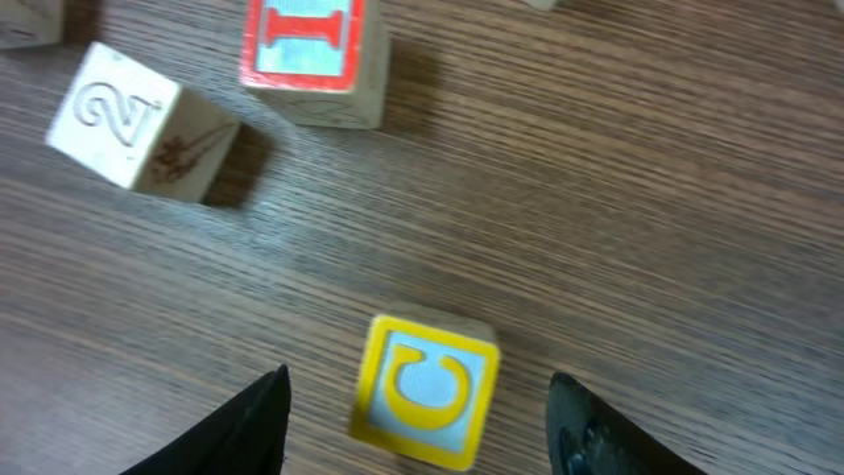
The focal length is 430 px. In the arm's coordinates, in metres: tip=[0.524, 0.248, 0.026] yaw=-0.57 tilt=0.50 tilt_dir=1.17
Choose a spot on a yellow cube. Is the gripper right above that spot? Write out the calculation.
Yellow cube: pixel (431, 355)
Spot straight below the gripper: (417, 393)
Gap right in the picture ~ 0.003 m
Gap up in the picture ~ 0.008 m
Picture right, in the arm's axes = (cos(yaw), sin(yaw)) = (cos(-0.57), sin(-0.57)) = (0.842, -0.540)
Picture up, in the arm's axes = (-sin(yaw), cos(yaw)) = (0.540, 0.842)
Move = gap right * picture right + gap up * picture up = 0.003 * (0.842, -0.540) + 0.008 * (0.540, 0.842) = (0.007, 0.005) m
Goal = tip + move = (0.524, 0.248) + (0.007, 0.005) = (0.531, 0.253) m
Distance to move = sqrt(0.007**2 + 0.005**2) = 0.009 m
Lined up (within 0.02 m)? 0.009 < 0.02, so yes
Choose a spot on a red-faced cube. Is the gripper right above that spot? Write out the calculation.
Red-faced cube: pixel (314, 60)
Spot straight below the gripper: (417, 393)
Gap right in the picture ~ -0.024 m
Gap up in the picture ~ 0.077 m
Picture right, in the arm's axes = (cos(yaw), sin(yaw)) = (cos(-0.57), sin(-0.57)) = (0.842, -0.540)
Picture up, in the arm's axes = (-sin(yaw), cos(yaw)) = (0.540, 0.842)
Move = gap right * picture right + gap up * picture up = -0.024 * (0.842, -0.540) + 0.077 * (0.540, 0.842) = (0.021, 0.078) m
Goal = tip + move = (0.524, 0.248) + (0.021, 0.078) = (0.545, 0.326) m
Distance to move = sqrt(0.021**2 + 0.078**2) = 0.081 m
Lined up (within 0.02 m)? 0.081 >= 0.02, so no
